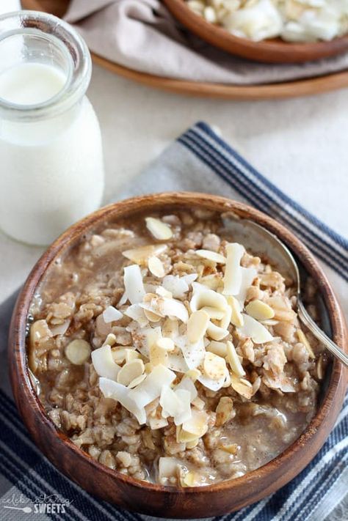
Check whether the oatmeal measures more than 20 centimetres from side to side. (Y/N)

N.

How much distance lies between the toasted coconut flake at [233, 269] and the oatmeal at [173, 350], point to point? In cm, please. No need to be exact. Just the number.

5

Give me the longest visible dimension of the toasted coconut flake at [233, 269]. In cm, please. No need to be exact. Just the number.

2

